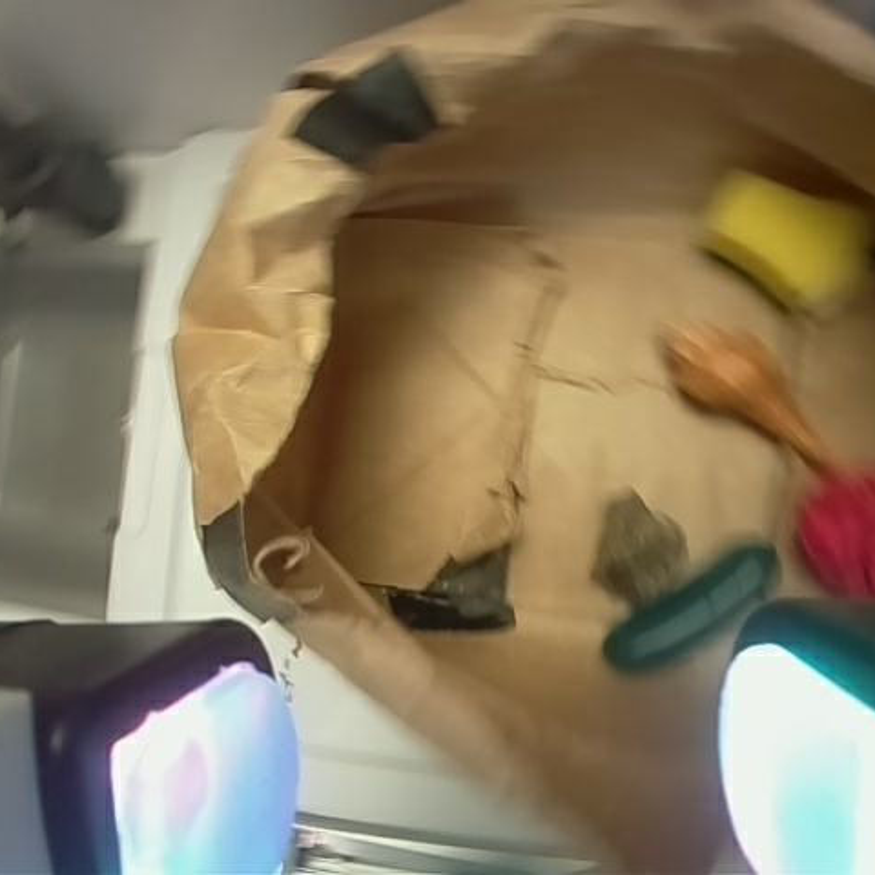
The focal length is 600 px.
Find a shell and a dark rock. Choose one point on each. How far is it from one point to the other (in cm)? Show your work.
Shell: at (741, 383), depth ≈ 21.9 cm
Dark rock: at (637, 545), depth ≈ 21.3 cm
Difference in the image plane ≈ 7.1 cm
Depth difference = 21.9 - 21.3 = 0.6 cm
Total distance = √(difference in the image plane² + depth difference²) = √(7.1² + 0.6²) = 7.1 cm
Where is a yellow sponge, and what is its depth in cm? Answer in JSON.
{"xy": [790, 237], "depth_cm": 22.2}
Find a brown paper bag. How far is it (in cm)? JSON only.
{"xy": [230, 365], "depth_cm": 14.8}
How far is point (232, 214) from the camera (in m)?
0.148
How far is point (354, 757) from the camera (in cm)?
24.2
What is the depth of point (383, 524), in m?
0.244
